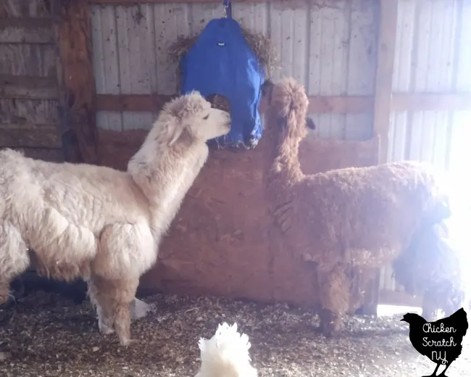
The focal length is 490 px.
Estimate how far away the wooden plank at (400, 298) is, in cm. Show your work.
Edge pixels: (378, 296), (421, 300)
Physical size ≈ 27.9 cm
Apparent size = √((421 − 378)² + (300 − 296)²) = 43 px
Distance = focal length × physical size / apparent size = 490 × 27.9 / 43 = 317.9 cm
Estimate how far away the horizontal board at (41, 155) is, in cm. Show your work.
Edge pixels: (12, 147), (62, 150)
Physical size ≈ 36.7 cm
Apparent size = √((62 − 12)² + (150 − 147)²) = 50 px
Distance = focal length × physical size / apparent size = 490 × 36.7 / 50 = 359.7 cm
